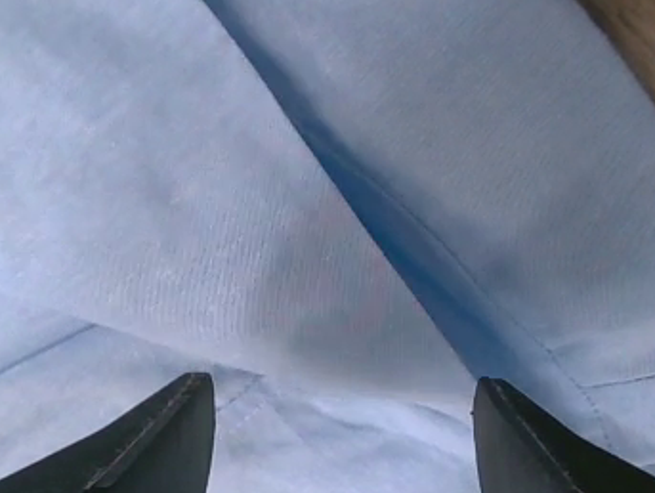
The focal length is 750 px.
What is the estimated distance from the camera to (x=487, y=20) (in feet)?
0.504

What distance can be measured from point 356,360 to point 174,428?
0.069 m

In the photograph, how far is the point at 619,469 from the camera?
0.301 ft

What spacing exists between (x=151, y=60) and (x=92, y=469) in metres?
0.103

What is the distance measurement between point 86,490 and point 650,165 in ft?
0.417

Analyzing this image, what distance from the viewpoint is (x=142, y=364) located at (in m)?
0.199

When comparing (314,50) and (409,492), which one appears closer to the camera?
(314,50)

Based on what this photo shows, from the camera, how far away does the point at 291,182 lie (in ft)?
0.553

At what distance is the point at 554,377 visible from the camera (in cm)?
18.0

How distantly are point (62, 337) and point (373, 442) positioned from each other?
0.289ft

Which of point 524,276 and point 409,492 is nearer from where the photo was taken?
point 524,276

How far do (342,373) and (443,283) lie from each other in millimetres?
32

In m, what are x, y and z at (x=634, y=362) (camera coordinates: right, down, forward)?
(0.071, 0.027, 0.168)

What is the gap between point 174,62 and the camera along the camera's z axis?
168 millimetres

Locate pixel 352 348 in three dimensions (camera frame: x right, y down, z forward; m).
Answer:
(0.006, 0.024, 0.175)

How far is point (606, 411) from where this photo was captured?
0.589 feet

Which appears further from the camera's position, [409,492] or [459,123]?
[409,492]

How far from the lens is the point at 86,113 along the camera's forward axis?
6.81 inches

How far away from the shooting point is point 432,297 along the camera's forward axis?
17.4cm

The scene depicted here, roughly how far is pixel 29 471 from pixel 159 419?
24 millimetres

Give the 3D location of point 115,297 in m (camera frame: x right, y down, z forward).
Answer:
(-0.052, 0.013, 0.186)
